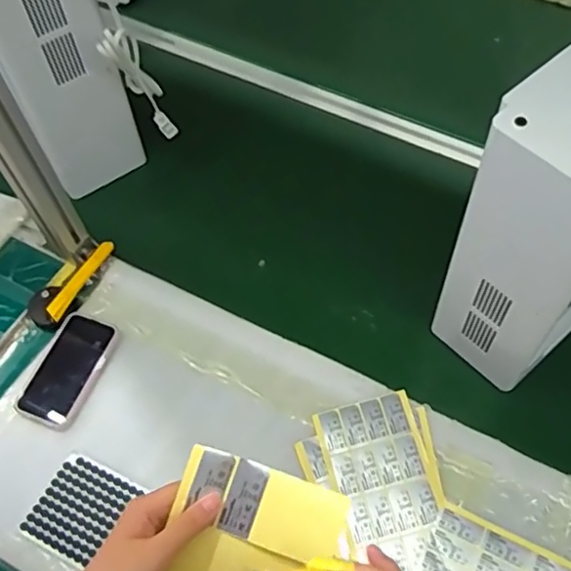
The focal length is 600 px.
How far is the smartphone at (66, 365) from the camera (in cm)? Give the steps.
Opposite edges: (97, 321), (40, 422)
Actual span parallel to the image plane ≈ 15.0 cm
Span in the image = √((97 - 40)² + (422 - 321)²) = 116 px
Depth = focal length × actual span / span in the image = 600 × 15.0 / 116 = 77.6 cm
